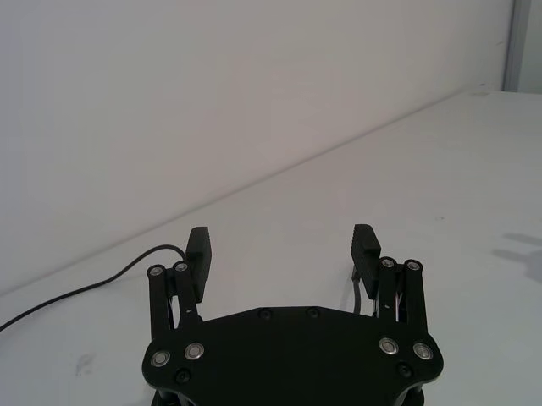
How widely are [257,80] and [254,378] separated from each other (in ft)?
1.523

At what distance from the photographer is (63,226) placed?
431mm

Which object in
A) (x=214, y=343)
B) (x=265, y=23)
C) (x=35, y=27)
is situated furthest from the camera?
(x=265, y=23)

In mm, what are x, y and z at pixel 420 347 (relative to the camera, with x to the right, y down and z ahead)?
(47, 45, 104)

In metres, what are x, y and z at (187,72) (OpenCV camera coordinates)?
(-0.109, -0.175, 0.438)

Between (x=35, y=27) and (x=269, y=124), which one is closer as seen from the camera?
(x=35, y=27)

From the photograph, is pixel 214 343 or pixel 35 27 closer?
pixel 214 343

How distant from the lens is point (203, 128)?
479 mm

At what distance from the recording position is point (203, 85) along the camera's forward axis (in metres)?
0.456

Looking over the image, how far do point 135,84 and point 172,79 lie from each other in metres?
0.046

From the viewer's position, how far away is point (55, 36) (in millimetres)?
351

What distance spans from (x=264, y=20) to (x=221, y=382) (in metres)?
0.484

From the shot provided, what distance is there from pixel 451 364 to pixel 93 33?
46.6 cm

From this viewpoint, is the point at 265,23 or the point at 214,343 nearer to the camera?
the point at 214,343

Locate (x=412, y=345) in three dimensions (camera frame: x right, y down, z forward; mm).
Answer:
(45, 45, 105)

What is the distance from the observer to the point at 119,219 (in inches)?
18.32

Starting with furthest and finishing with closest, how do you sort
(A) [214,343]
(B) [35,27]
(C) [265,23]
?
(C) [265,23] → (B) [35,27] → (A) [214,343]

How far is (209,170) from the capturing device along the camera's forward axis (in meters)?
0.511

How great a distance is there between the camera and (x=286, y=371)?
0.097m

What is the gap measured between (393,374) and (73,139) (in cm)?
42.7

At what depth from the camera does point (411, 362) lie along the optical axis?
9.9cm

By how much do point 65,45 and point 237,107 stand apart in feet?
0.732

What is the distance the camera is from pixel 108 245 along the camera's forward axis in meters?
0.469
